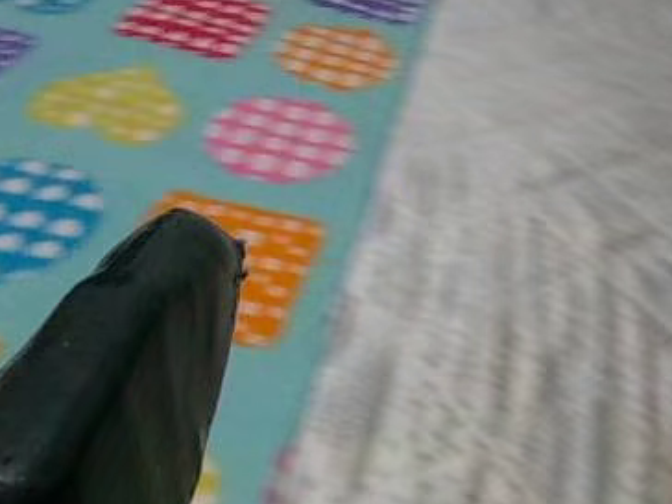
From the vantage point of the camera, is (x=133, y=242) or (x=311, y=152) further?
(x=311, y=152)

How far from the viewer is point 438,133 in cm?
71.4

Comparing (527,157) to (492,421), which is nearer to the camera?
(492,421)

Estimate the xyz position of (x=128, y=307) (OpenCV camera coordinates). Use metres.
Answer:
(-0.019, 0.005, 0.075)

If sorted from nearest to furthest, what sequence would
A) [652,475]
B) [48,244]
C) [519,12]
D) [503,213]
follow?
[652,475] < [48,244] < [503,213] < [519,12]

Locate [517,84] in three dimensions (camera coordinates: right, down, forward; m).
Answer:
(0.200, -0.183, 0.802)

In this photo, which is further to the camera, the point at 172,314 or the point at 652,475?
the point at 652,475

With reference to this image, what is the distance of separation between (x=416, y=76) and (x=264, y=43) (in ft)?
0.532

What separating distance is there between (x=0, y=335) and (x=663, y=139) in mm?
629

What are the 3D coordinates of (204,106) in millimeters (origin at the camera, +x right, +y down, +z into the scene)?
(-118, -133, 705)

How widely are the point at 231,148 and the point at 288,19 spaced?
0.251 meters

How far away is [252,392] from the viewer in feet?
1.560

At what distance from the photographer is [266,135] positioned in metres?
0.681

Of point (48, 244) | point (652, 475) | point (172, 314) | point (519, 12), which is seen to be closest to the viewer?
point (172, 314)

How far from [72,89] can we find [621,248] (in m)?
0.502

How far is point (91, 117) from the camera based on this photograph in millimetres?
674

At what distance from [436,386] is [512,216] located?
0.662ft

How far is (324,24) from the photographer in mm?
843

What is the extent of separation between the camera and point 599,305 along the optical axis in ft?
1.836

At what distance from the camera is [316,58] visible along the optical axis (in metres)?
0.789

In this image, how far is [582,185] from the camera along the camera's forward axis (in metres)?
0.674

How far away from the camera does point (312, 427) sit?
1.512 feet

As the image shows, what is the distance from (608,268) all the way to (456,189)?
0.147 m
